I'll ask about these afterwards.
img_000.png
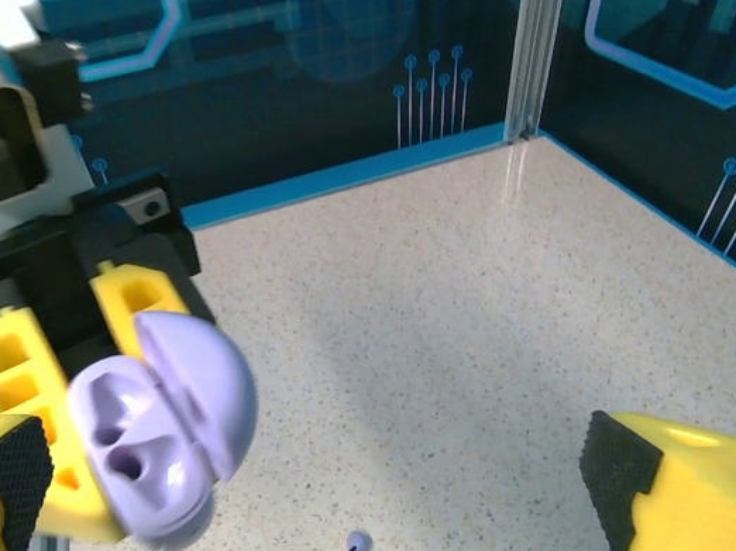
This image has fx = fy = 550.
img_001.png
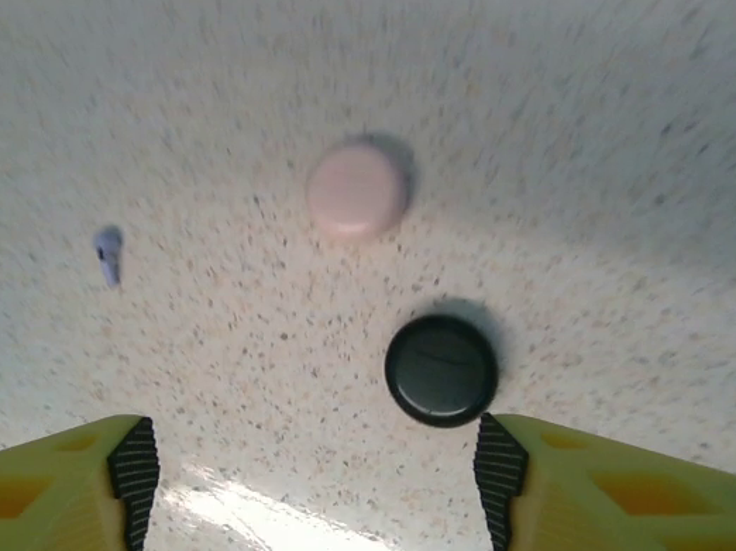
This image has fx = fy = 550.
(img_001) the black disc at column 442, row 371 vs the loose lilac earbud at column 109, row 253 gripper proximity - The black disc.
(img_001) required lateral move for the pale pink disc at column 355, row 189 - Right.
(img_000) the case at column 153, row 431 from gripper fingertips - 5 cm.
